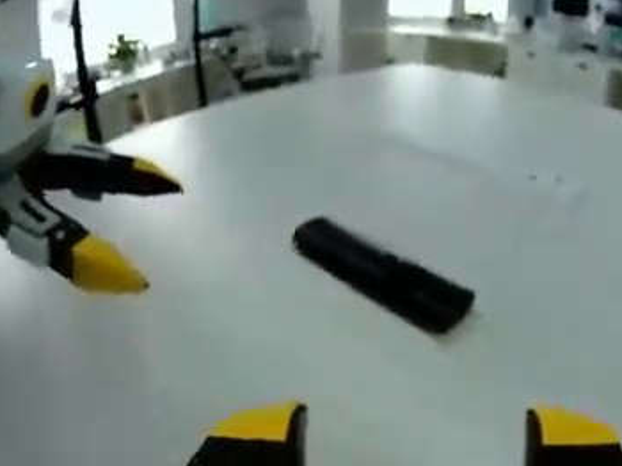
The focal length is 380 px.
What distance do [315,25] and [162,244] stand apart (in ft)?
12.240

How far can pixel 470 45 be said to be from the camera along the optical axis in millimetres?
2614

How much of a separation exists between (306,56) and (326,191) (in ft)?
9.355

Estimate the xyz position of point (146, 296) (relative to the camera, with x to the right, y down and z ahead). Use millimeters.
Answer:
(-136, 50, 284)

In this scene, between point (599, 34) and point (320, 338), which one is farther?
point (599, 34)

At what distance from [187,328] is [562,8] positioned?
15.572 ft

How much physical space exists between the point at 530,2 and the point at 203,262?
18.040 feet

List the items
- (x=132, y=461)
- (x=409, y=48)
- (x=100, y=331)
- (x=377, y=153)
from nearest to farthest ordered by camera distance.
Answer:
(x=132, y=461) < (x=100, y=331) < (x=377, y=153) < (x=409, y=48)

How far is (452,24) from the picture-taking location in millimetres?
3560

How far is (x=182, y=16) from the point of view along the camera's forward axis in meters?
3.044

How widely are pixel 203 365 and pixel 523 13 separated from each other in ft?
18.355

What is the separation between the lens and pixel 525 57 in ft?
6.749

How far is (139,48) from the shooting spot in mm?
2540

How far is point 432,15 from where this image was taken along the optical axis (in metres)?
4.091

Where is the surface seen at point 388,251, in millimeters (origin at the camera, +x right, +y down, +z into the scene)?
(57, 14, 276)

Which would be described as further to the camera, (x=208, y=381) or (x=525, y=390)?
(x=208, y=381)

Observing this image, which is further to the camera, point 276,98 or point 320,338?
point 276,98

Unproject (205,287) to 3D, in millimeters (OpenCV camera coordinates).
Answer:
(-84, 42, 286)

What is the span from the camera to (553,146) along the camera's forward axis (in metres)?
0.454

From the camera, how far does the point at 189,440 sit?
178mm

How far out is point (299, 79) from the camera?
293.4 centimetres

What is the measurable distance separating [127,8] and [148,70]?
53.06 inches

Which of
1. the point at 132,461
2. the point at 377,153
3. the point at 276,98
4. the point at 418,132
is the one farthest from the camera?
the point at 276,98
